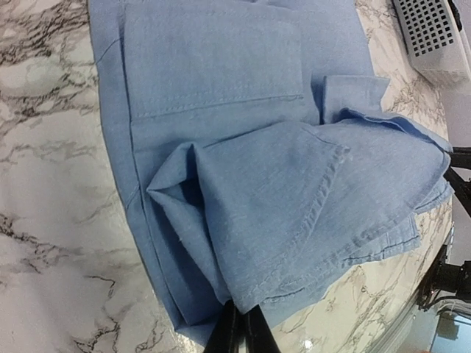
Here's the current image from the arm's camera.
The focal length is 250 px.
approach-axis distance from the fingertips to the cloth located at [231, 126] (centimetres): 7.3
in-plane offset from the tool axis to the cloth (centimetres; positive means right and up): [-0.6, 5.8]
